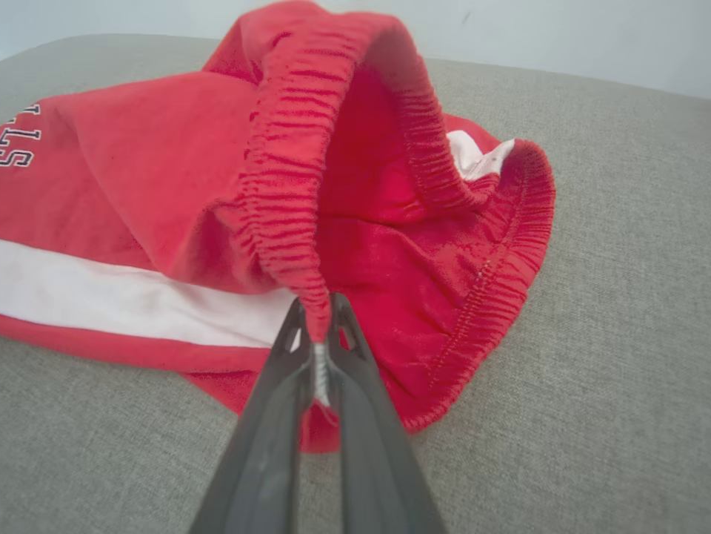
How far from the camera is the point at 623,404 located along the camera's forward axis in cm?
12.4

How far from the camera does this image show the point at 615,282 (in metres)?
0.158

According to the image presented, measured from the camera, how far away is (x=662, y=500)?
0.344 feet

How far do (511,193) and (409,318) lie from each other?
8.1 cm

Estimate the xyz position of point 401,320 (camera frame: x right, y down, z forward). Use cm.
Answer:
(1.8, 2.1, 14.2)

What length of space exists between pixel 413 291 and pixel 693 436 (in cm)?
10.3

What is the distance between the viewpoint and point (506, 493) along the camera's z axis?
10.7 centimetres

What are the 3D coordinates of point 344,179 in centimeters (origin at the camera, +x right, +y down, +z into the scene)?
(-0.5, -3.4, 14.6)

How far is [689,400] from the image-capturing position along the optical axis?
124 millimetres

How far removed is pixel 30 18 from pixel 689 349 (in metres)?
1.090

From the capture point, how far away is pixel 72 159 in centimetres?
17.5

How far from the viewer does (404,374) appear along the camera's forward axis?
12.8 cm

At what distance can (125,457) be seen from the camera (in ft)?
0.377

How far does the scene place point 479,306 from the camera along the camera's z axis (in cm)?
14.3

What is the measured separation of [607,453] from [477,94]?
0.258 m

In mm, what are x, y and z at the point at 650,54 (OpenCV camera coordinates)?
(336, -242, 438)

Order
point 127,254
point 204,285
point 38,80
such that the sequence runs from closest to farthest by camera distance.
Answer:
1. point 204,285
2. point 127,254
3. point 38,80

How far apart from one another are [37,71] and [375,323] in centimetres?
44.1

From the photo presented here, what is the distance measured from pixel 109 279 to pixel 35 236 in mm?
55

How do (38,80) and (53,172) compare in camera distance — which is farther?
(38,80)

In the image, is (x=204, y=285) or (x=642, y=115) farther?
(x=642, y=115)

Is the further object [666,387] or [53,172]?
[53,172]

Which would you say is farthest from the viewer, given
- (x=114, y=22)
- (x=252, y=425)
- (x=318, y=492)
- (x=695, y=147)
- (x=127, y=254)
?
(x=114, y=22)
